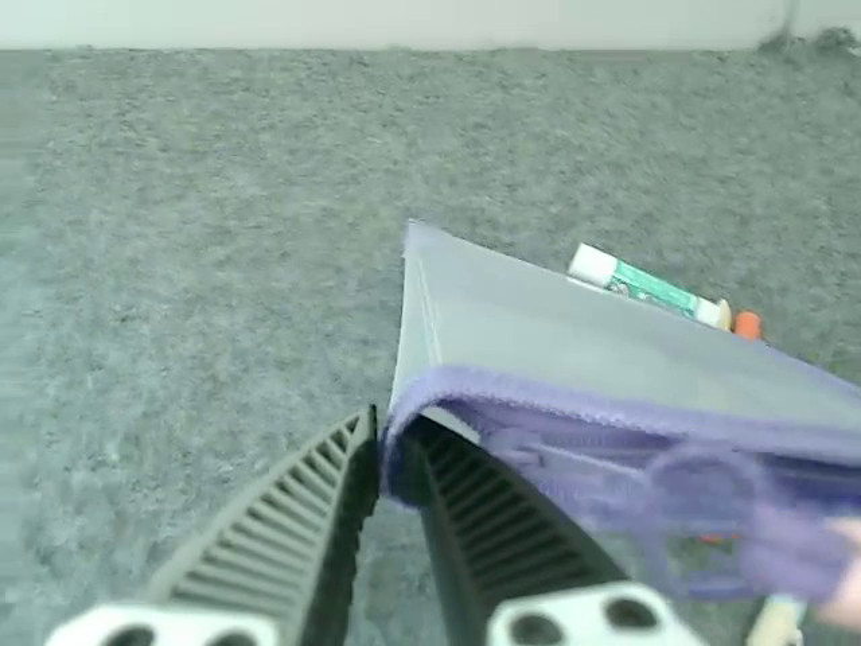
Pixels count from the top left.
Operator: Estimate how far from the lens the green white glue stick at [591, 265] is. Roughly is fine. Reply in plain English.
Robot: The depth is 13 inches.
